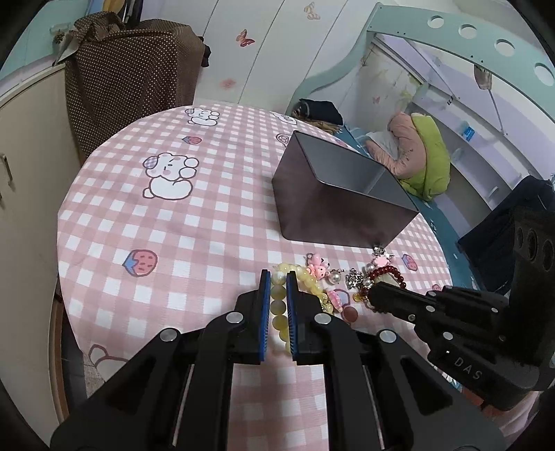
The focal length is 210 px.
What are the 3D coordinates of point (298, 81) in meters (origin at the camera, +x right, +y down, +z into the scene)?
(0.155, -1.035, 1.308)

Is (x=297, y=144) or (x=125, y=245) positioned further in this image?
(x=297, y=144)

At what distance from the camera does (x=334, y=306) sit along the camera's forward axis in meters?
0.160

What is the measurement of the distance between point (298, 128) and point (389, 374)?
1.492 ft

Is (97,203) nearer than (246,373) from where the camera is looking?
No

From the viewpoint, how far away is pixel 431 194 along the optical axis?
1.253 meters

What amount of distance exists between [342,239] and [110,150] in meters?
0.287

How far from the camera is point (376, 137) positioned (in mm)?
1406

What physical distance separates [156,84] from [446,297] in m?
0.832

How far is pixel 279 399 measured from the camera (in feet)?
0.326

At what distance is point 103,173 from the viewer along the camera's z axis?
0.526 feet

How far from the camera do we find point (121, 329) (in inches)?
3.62

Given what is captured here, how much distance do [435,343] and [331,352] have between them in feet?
0.247

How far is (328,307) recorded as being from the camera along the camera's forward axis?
0.153m

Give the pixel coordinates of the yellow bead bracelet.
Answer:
(279, 304)

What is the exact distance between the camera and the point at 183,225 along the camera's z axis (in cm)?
16.3

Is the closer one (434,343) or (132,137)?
(434,343)

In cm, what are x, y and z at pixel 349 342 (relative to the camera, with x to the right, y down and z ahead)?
(2.5, 4.2, 6.4)
